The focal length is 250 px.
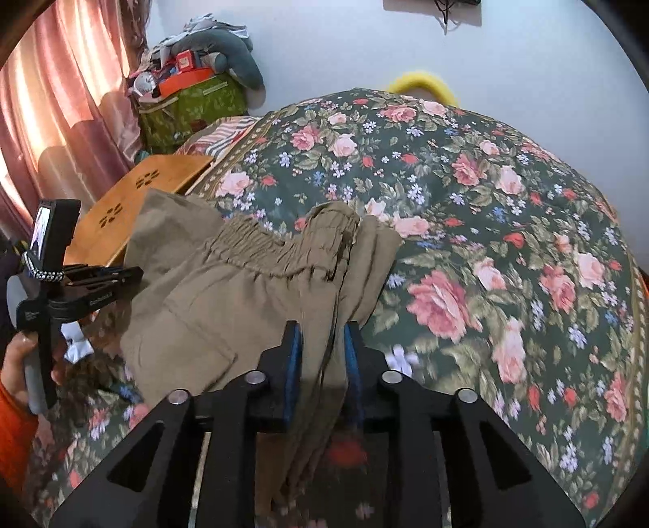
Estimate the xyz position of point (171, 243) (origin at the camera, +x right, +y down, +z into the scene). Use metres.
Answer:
(-0.170, -0.030, 0.256)

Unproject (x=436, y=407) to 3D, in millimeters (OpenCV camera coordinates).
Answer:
(36, 42, 61)

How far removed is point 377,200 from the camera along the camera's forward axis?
1.068 ft

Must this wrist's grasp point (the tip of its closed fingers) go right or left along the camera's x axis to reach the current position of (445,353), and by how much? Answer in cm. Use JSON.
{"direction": "right", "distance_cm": 7.3}

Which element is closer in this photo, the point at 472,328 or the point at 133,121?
the point at 472,328

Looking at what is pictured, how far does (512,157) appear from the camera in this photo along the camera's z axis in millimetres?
269

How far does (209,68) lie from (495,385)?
1.543 m

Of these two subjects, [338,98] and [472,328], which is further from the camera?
[338,98]

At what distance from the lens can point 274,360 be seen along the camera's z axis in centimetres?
8.6

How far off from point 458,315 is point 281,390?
12.7cm

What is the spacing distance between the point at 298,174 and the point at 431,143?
21.6 centimetres

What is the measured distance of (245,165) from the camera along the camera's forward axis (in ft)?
1.195

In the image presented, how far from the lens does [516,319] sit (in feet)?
0.471

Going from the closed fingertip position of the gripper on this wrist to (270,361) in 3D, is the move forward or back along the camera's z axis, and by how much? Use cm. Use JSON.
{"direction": "back", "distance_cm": 4.4}

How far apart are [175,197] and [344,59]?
1.127m

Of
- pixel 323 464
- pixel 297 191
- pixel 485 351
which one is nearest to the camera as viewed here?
pixel 323 464

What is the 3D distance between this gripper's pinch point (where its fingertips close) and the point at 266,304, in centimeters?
4.3

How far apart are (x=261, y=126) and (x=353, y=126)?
19.2 centimetres

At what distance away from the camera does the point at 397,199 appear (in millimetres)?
318

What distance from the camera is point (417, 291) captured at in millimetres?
160

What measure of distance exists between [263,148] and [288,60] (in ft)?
3.481

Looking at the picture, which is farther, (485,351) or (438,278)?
(438,278)

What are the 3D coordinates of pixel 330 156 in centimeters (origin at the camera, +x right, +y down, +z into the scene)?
(2.1, -17.4, 35.9)

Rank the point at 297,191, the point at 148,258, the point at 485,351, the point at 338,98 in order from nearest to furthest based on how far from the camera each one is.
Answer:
the point at 485,351
the point at 148,258
the point at 297,191
the point at 338,98

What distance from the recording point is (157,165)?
0.551 metres

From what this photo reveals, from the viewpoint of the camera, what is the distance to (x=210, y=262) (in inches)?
8.59

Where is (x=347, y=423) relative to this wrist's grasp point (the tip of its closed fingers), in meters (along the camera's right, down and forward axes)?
(0.014, 0.040, -0.021)
